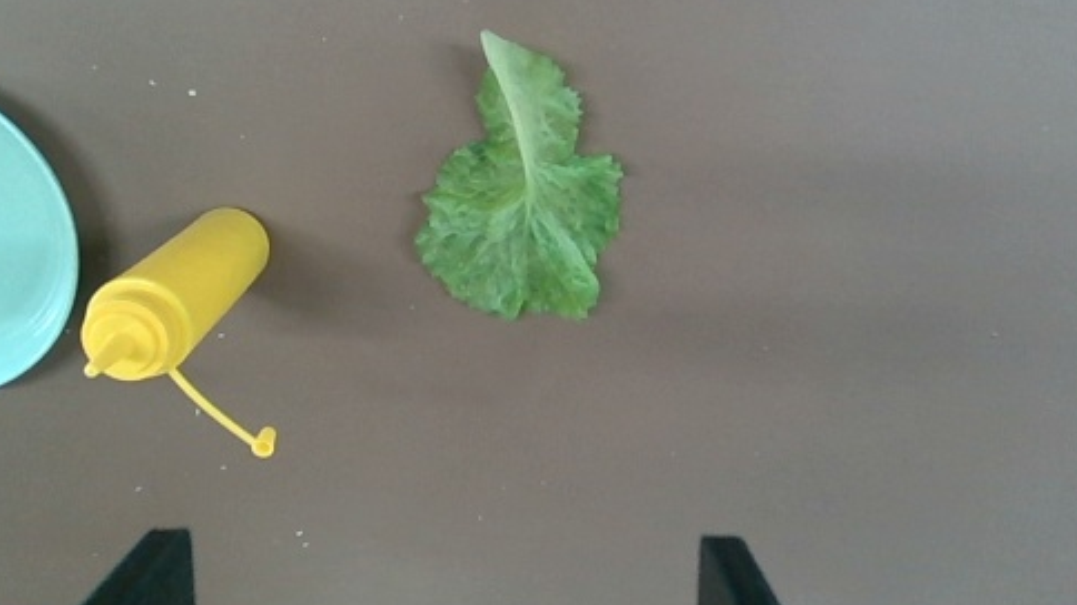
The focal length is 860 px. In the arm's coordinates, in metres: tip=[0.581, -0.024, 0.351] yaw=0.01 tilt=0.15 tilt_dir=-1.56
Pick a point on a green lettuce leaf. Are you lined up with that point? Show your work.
Green lettuce leaf: at (521, 210)
Spot straight below the gripper: (484, 188)
Gap right in the picture ≈ 0.021 m
Gap up in the picture ≈ -0.011 m
Picture right, in the arm's axes = (cos(yaw), sin(yaw)) = (cos(0.01), sin(0.01)) = (1.000, 0.010)
Picture up, in the arm's axes = (-sin(yaw), cos(yaw)) = (-0.010, 1.000)
Move = gap right * picture right + gap up * picture up = 0.021 * (1.000, 0.010) + (-0.011) * (-0.010, 1.000) = (0.021, -0.011) m
New position = tip + move = (0.581, -0.024) + (0.021, -0.011) = (0.602, -0.035) m
Length of the move = sqrt(0.021^2 + (-0.011)^2) = 0.024 m
Lined up (within 0.02 m)? 0.024 >= 0.02, so no
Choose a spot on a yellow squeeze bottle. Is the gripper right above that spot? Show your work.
Yellow squeeze bottle: at (152, 314)
Spot straight below the gripper: (484, 188)
Gap right in the picture ≈ -0.141 m
Gap up in the picture ≈ -0.025 m
Picture right, in the arm's axes = (cos(yaw), sin(yaw)) = (cos(0.01), sin(0.01)) = (1.000, 0.010)
Picture up, in the arm's axes = (-sin(yaw), cos(yaw)) = (-0.010, 1.000)
Move = gap right * picture right + gap up * picture up = -0.141 * (1.000, 0.010) + (-0.025) * (-0.010, 1.000) = (-0.141, -0.026) m
New position = tip + move = (0.581, -0.024) + (-0.141, -0.026) = (0.440, -0.050) m
Length of the move = sqrt((-0.141)^2 + (-0.026)^2) = 0.143 m
Lined up (within 0.02 m)? 0.143 >= 0.02, so no
